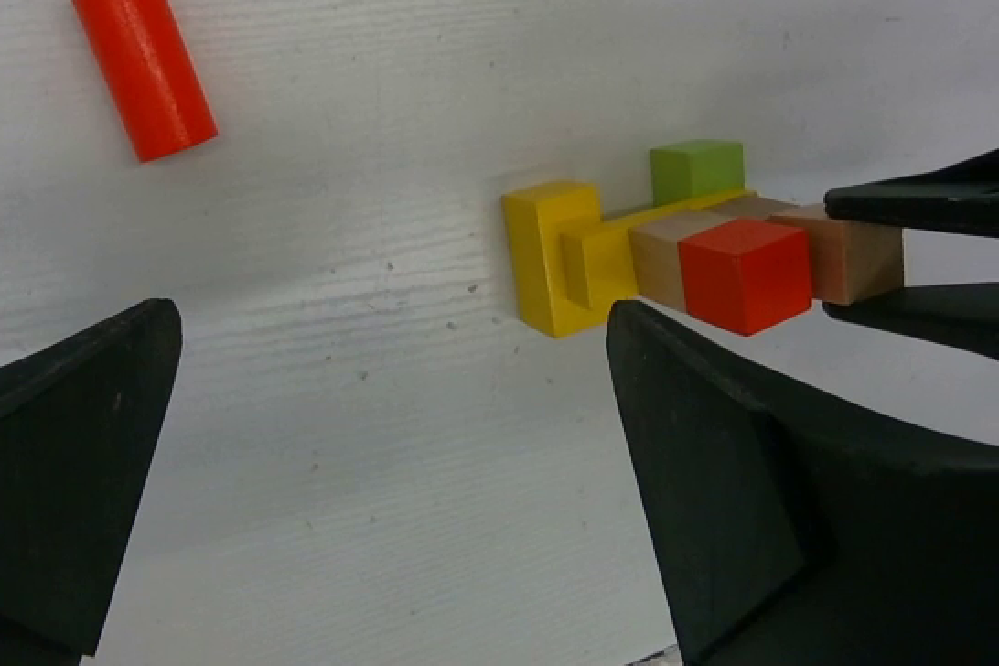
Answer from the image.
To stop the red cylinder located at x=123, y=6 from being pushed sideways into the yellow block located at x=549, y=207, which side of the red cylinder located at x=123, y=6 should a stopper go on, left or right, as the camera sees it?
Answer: right
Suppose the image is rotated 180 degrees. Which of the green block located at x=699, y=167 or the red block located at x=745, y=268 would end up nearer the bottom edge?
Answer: the green block
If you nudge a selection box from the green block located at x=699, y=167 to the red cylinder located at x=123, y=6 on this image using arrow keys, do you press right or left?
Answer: left
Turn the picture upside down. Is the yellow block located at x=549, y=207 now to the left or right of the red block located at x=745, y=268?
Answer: right
